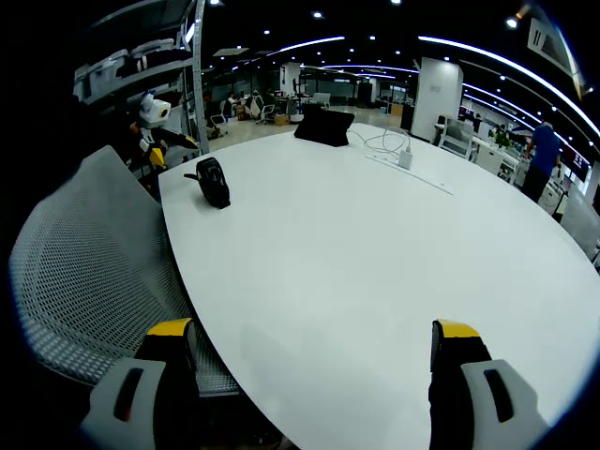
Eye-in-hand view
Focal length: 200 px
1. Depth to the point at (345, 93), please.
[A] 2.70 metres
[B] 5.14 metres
[B] 5.14 metres
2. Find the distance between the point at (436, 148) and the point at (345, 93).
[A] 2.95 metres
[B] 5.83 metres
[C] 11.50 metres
[B] 5.83 metres
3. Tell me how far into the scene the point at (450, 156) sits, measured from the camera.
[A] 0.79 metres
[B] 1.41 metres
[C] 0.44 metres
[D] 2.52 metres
[A] 0.79 metres
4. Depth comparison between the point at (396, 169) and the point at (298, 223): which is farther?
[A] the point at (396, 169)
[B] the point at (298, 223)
[A] the point at (396, 169)
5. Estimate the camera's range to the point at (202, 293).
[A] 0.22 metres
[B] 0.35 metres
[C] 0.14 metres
[A] 0.22 metres
